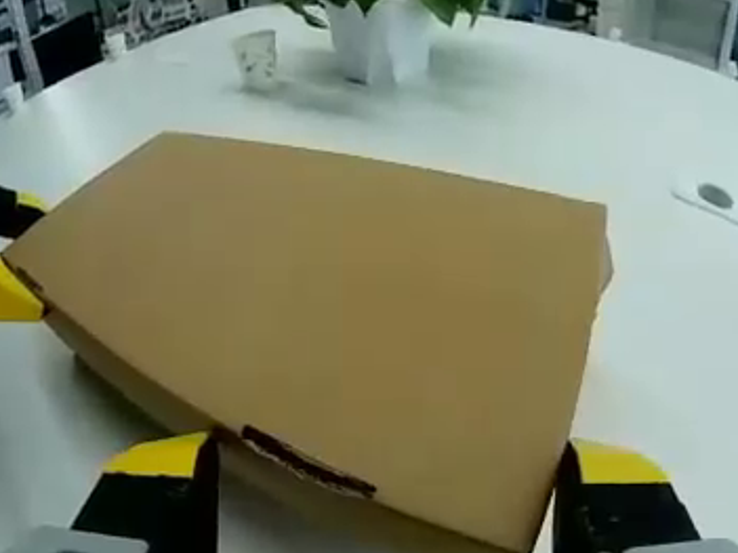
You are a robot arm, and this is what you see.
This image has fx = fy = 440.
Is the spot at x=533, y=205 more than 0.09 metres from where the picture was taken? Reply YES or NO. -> YES
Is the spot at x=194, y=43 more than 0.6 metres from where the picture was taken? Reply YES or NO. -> YES
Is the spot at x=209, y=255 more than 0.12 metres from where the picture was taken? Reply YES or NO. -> YES
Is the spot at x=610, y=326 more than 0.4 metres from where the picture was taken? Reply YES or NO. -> NO
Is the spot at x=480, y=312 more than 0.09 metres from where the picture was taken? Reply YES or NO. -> YES
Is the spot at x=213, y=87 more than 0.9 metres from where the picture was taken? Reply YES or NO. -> NO
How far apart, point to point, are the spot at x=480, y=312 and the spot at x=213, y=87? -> Best guess: 0.697 metres.
